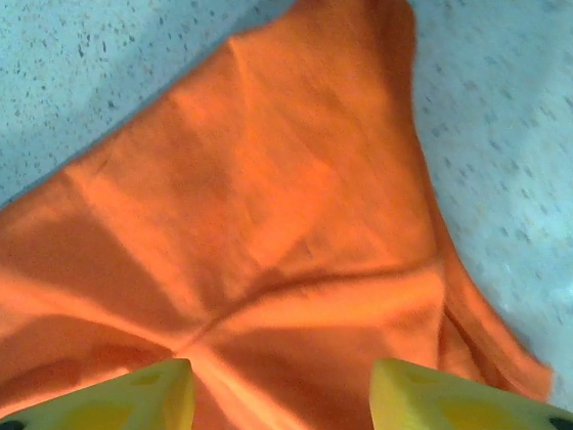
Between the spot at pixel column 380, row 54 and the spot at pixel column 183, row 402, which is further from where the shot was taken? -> spot at pixel column 380, row 54
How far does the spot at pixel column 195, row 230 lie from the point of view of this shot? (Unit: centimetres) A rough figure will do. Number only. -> 19
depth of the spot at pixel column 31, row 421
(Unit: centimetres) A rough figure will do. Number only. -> 6
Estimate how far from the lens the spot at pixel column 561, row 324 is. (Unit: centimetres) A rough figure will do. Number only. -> 16
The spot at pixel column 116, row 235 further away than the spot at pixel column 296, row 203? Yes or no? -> yes
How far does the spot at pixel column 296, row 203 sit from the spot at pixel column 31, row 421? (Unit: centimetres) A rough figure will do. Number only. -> 12
